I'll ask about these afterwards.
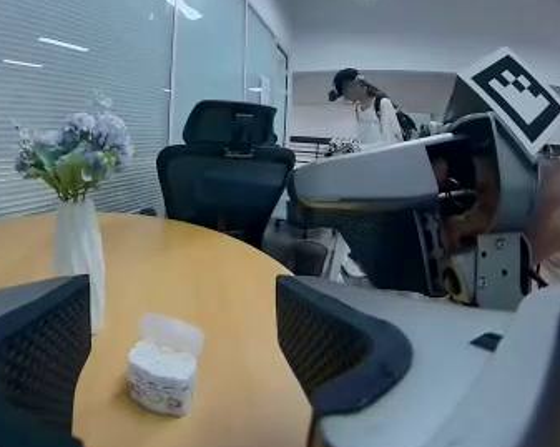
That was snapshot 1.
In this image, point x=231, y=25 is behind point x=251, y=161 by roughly 85 centimeters.
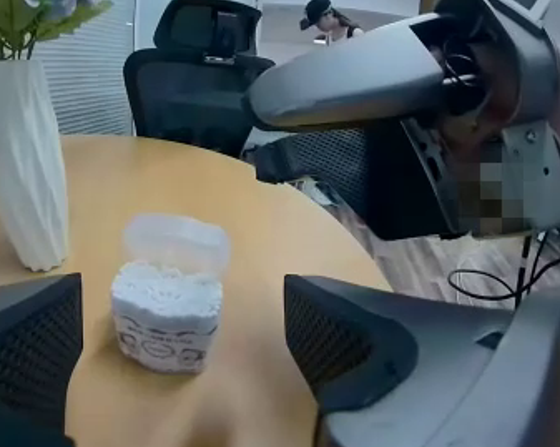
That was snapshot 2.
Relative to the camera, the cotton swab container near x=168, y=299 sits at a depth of 15 centimeters.
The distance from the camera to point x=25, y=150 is 12 centimeters.
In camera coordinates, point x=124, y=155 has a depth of 50 centimeters.
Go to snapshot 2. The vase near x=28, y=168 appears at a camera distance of 13 centimeters.
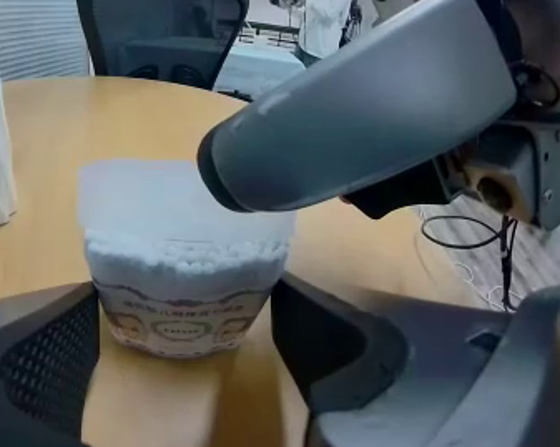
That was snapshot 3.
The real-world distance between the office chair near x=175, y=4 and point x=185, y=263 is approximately 71 centimeters.
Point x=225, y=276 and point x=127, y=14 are 69 centimeters apart.
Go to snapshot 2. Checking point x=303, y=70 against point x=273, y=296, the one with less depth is point x=303, y=70.
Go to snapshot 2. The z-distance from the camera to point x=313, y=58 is 9 centimeters.
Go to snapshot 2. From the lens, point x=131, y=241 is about 15 centimeters away.
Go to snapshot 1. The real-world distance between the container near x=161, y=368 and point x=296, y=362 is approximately 21 centimeters.
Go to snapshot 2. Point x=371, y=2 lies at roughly 319 centimeters from the camera.
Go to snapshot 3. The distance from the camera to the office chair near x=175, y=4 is 44 centimeters.
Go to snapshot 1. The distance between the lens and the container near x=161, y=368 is 24 centimeters.
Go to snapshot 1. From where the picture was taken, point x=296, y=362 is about 9 centimeters away.
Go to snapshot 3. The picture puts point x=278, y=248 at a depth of 11 centimeters.
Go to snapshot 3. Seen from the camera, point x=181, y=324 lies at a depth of 9 centimeters.
